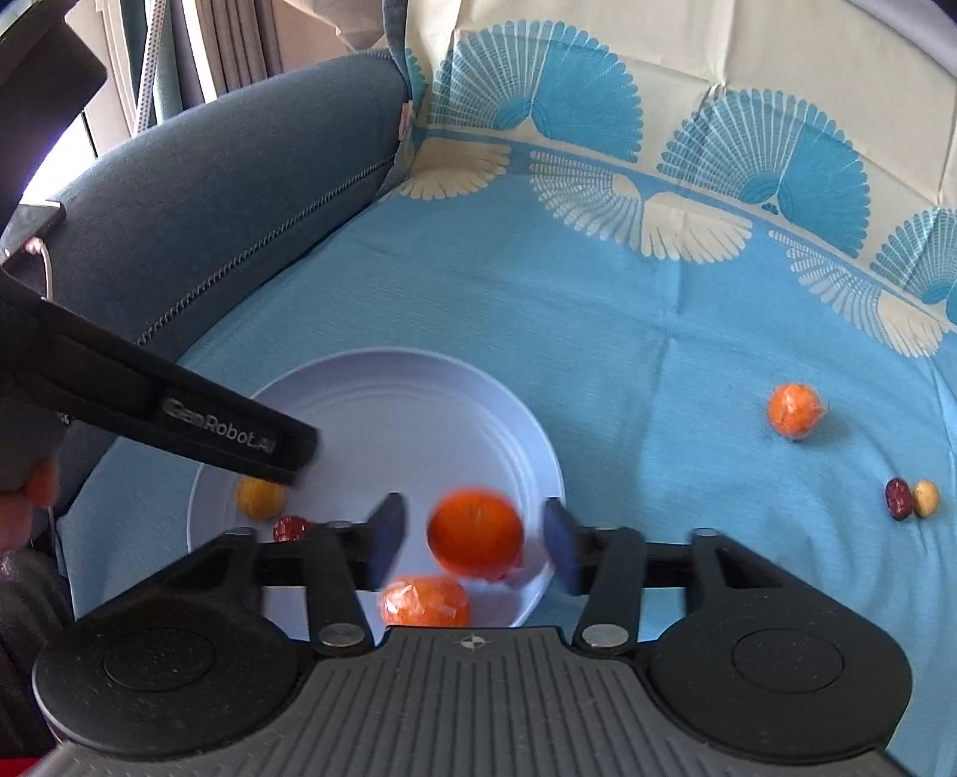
**If a crop box centered on the wrapped orange fruit at [426, 601] were slid until it was centered on the yellow fruit at [261, 498], would it slide right or left?**
left

**Trimming one side off the image so that the yellow fruit at [261, 498] stays in, which side goes, the left or right?**
right

